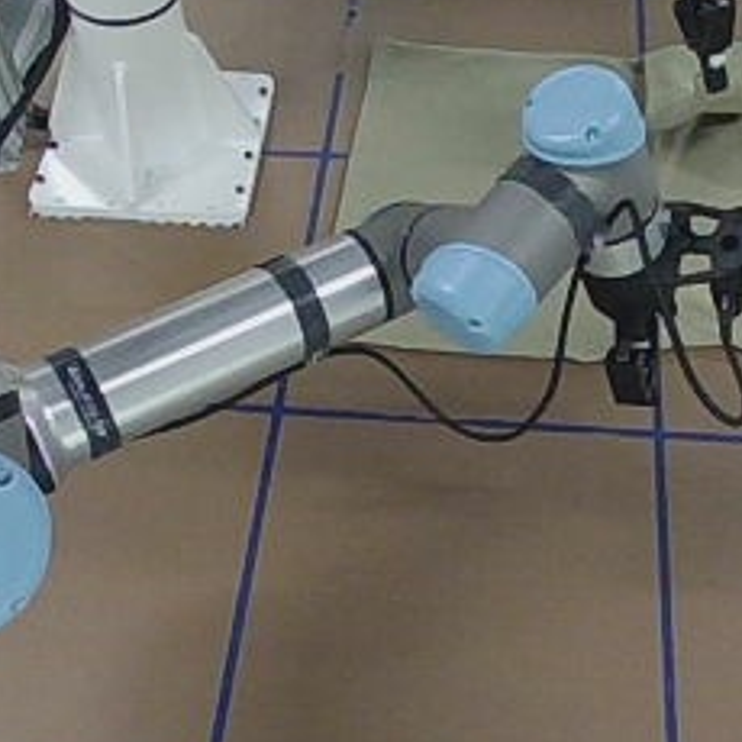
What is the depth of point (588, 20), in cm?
164.0
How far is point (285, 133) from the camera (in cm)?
150.9
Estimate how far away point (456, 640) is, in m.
1.103
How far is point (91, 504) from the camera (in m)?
1.187
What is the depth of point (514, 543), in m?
1.164
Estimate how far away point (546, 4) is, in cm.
166.2
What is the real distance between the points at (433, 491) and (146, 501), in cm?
28.6
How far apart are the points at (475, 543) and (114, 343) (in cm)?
47.0
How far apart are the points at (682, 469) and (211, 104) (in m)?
0.702
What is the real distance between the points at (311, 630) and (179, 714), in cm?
13.9
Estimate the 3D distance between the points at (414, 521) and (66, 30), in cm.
68.2
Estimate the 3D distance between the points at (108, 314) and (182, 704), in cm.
48.6
